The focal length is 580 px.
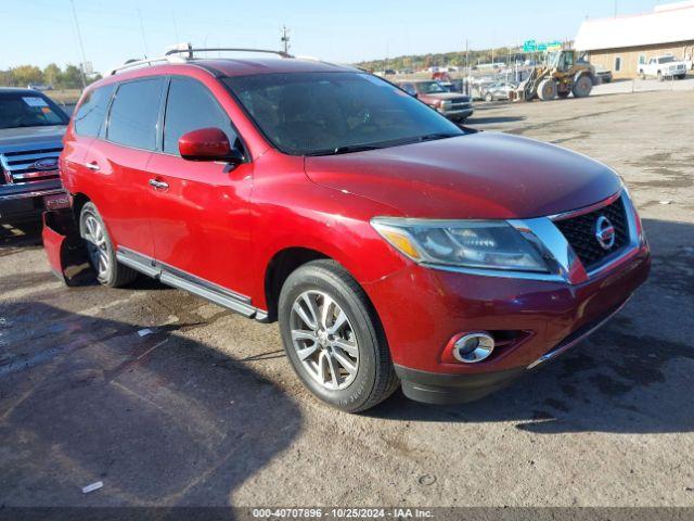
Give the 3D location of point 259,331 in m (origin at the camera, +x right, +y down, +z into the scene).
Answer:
(-0.64, 0.52, 4.30)

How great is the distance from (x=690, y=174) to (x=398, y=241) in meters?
8.27

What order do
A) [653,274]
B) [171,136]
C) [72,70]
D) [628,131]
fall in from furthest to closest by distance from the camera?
[72,70] → [628,131] → [653,274] → [171,136]

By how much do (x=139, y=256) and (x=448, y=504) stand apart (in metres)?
3.18

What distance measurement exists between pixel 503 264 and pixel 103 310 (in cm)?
365

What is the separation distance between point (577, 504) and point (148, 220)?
333 cm

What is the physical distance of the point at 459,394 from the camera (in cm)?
271

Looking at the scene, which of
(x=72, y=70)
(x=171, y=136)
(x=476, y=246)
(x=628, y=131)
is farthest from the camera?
(x=72, y=70)

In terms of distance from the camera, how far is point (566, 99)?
34812 millimetres

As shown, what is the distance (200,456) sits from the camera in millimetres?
2875

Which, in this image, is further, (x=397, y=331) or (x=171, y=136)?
(x=171, y=136)

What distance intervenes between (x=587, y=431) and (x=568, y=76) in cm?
3617

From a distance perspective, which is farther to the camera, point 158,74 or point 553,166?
point 158,74

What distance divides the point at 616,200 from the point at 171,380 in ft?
9.27

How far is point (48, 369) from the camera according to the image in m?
3.91

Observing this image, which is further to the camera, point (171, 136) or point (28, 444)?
point (171, 136)

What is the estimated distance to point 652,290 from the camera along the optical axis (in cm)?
450

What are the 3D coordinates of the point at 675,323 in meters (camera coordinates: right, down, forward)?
(2.21, 0.43, 3.92)

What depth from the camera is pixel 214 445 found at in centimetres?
296

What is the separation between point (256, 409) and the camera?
10.7ft

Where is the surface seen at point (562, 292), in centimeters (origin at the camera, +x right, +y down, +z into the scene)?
(96, 14, 260)

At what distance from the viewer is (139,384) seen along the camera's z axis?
3.62m

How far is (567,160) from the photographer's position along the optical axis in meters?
3.37
